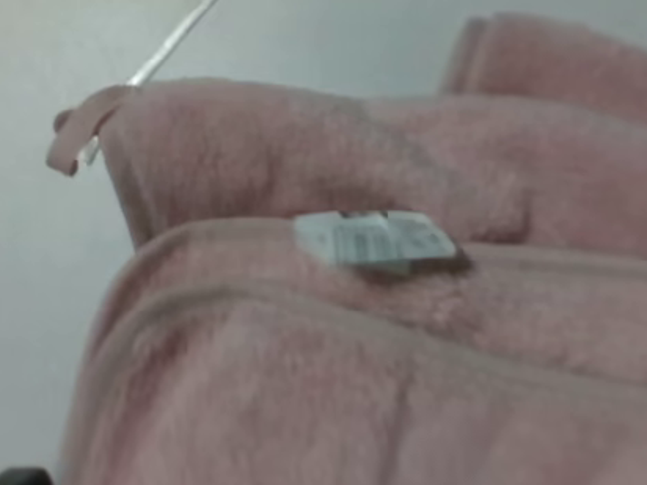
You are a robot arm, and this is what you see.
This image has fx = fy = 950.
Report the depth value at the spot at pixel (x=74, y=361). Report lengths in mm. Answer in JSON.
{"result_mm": 262}
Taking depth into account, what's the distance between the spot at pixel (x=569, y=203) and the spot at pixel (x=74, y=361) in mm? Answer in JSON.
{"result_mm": 137}
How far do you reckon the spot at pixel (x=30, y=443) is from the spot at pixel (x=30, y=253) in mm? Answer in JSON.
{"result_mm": 51}
